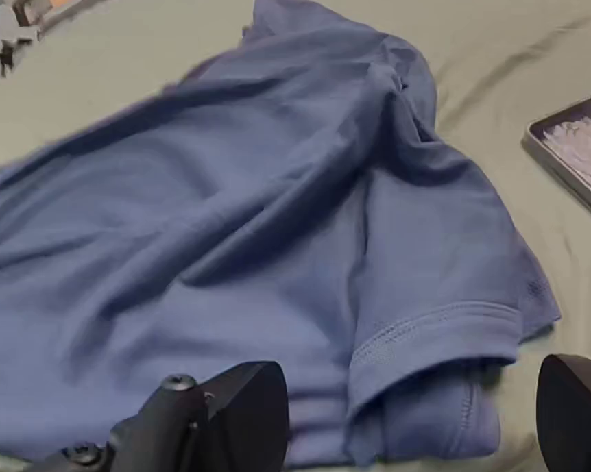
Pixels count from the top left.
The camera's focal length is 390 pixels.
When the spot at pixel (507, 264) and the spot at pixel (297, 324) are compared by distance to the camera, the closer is the spot at pixel (507, 264).
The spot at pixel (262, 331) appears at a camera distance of 142 mm.
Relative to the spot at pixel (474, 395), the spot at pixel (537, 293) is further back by 29 mm.
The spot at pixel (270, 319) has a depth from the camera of 145 mm.
